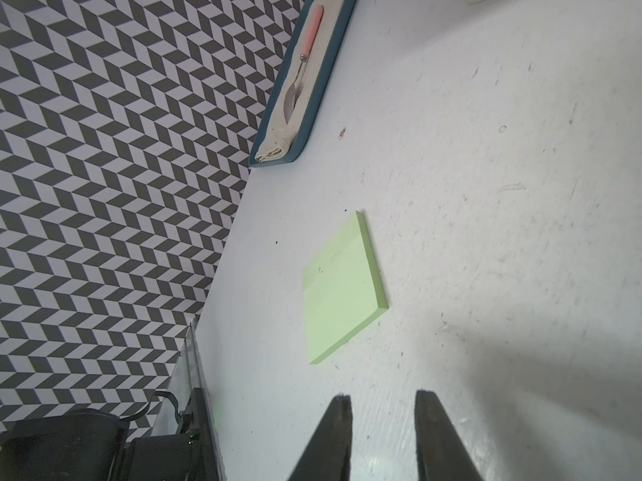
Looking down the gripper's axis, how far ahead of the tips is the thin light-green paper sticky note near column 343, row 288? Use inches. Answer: 3.5 in.
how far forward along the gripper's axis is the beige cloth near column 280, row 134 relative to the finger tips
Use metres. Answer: 0.316 m.
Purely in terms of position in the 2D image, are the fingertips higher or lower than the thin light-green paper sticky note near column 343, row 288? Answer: Lower.
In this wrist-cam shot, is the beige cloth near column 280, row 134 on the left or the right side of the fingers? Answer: Left.
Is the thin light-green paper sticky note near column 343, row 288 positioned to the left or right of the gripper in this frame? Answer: Left.
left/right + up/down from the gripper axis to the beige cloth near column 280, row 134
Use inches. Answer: 4.1 in to the left and 1.8 in up.
